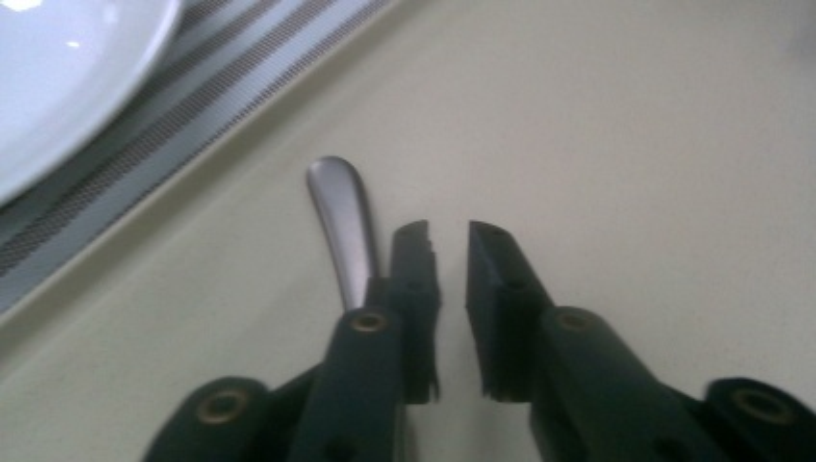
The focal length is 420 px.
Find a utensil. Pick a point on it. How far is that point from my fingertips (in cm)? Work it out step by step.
Where the fingertips would meet: at (443, 258), depth ≈ 11.4 cm
Utensil: at (343, 218), depth ≈ 14.5 cm
Forward = object depth - fingertip depth = 14.5 - 11.4 = 3.1 cm
Right of the fingertips ≈ -3.2 cm
Down from the fingertips ≈ -1.2 cm
Distance = √(forward² + right² + down²) = √(3.1² + (-3.2)² + (-1.2)²) = 4.6 cm
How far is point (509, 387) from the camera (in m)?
0.081
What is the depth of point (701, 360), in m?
0.129
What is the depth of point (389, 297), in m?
0.080
